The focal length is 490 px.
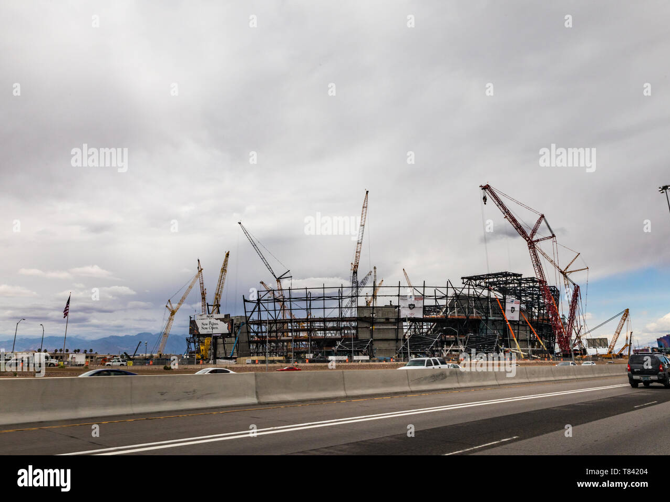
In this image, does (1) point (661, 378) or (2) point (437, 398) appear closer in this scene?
(2) point (437, 398)

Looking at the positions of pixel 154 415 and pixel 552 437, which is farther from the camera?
pixel 154 415

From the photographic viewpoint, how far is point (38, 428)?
457 inches

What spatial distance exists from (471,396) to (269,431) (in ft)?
41.9

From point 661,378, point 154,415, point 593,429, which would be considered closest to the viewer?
point 593,429

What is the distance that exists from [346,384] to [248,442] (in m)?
11.3

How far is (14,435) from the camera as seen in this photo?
10.6 metres

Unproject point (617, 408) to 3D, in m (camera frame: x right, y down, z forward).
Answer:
(9.24, 5.17, 16.11)

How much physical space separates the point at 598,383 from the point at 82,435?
100ft

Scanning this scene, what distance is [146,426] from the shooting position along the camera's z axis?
1179 cm

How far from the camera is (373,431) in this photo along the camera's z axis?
1099 centimetres

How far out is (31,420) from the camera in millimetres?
12305

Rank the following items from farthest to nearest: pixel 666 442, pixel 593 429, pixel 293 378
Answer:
pixel 293 378
pixel 593 429
pixel 666 442

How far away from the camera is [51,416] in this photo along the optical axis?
500 inches

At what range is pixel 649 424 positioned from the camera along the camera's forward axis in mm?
12451

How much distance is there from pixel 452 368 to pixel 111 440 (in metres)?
20.5

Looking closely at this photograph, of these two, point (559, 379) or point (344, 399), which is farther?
point (559, 379)

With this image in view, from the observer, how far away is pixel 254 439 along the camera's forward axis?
32.4ft

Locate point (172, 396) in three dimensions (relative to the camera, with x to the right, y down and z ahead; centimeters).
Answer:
(-497, 444, 1497)

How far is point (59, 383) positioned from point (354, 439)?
843cm

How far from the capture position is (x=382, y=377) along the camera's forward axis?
22.4m

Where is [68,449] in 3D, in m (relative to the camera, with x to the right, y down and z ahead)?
(-4.86, 3.61, 8.91)
